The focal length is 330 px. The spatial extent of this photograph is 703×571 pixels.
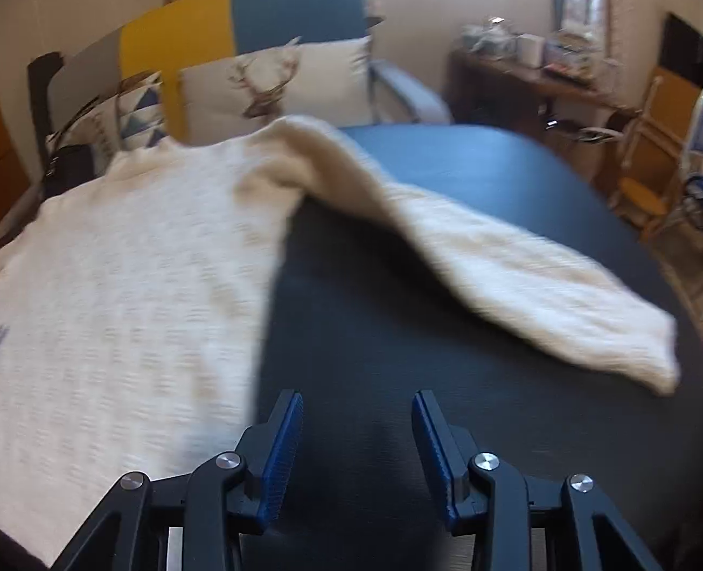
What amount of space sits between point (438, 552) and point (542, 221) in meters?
0.25

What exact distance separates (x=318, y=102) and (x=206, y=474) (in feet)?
2.76

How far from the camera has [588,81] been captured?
67.3cm

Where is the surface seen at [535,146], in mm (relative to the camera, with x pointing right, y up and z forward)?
(234, 183, 354)

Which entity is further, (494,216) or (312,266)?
(494,216)

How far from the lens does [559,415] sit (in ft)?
0.43

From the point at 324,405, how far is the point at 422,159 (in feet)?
0.87

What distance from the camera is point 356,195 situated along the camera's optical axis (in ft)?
0.78

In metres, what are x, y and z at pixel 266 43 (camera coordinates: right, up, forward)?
(-0.236, 0.679, 0.724)

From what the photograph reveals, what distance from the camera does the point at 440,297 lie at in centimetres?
18.9

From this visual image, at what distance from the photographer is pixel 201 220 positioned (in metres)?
0.24

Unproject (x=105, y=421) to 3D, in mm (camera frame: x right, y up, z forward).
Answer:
(-132, -69, 130)

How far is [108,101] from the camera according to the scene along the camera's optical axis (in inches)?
25.00

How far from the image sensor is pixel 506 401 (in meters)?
0.14

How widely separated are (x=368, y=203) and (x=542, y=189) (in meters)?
0.18

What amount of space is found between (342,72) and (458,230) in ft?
2.36

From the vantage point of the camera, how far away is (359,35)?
0.75 meters

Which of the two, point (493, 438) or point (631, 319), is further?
point (631, 319)

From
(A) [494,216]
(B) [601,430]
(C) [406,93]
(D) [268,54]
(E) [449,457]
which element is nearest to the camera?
(E) [449,457]

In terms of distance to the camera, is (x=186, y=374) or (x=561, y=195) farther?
(x=561, y=195)

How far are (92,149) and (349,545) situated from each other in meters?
1.10

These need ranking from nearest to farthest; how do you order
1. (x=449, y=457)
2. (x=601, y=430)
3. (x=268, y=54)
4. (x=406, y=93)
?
(x=449, y=457) < (x=601, y=430) < (x=406, y=93) < (x=268, y=54)

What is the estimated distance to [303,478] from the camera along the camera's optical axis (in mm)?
123
